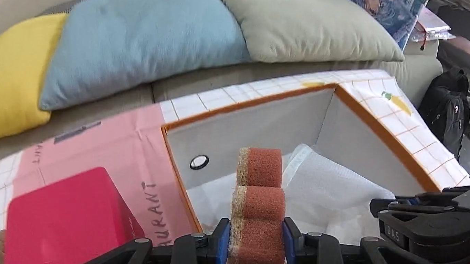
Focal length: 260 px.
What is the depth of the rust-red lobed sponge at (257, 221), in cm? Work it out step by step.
True span ≈ 2.9 cm
Endpoints: (231, 219), (281, 224)
Apparent span = √((281 − 231)² + (224 − 219)²) = 50 px
Depth = focal length × true span ÷ apparent span = 260 × 2.9 ÷ 50 = 15.1 cm
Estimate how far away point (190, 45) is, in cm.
42.5
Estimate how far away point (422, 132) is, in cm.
45.1
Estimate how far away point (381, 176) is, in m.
0.281
